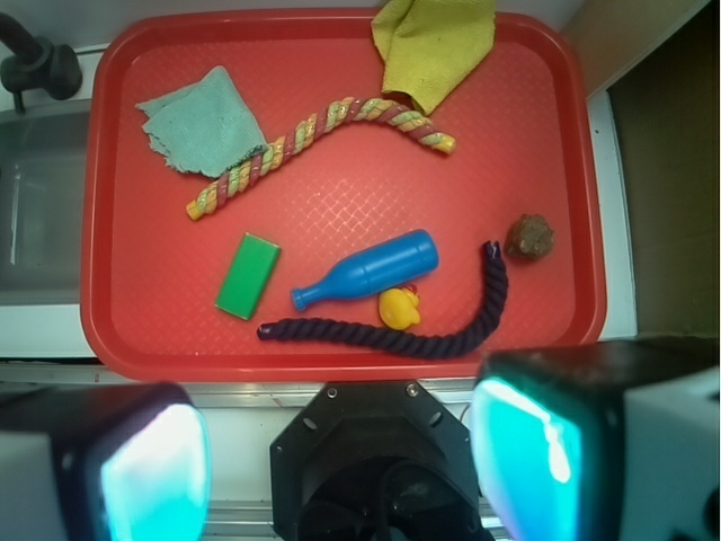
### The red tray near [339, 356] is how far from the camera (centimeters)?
Maybe 28.7 centimeters.

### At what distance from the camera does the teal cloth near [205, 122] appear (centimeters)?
Around 29.9 centimeters.

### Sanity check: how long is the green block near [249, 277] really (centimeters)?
close to 6.3 centimeters

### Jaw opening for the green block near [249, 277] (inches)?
Roughly 1.2 inches.

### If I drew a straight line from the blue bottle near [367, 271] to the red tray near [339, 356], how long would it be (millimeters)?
~70 millimeters

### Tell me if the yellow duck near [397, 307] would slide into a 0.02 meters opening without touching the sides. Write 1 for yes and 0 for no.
0

